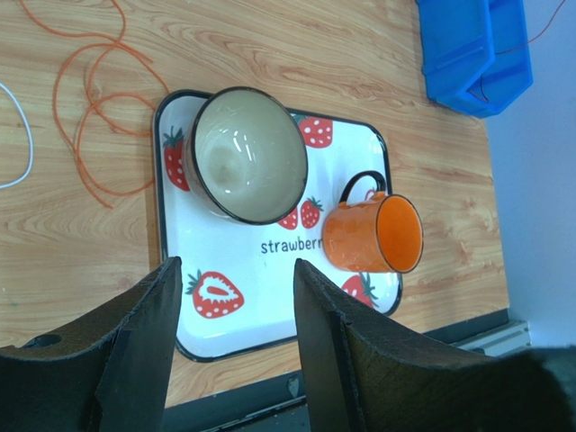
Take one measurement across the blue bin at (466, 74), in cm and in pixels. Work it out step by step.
True size ~ 18.1 cm
Opposite edges: (424, 61), (528, 51)
Size in the image = sqrt((528 - 424)**2 + (61 - 51)**2) = 104 px
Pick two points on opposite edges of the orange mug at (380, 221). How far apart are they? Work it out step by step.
True size ~ 11.2 cm
Opposite edges: (325, 221), (420, 221)
Size in the image = 420 - 325 = 95 px
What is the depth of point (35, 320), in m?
0.30
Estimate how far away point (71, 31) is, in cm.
34.5
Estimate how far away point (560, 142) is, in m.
0.74
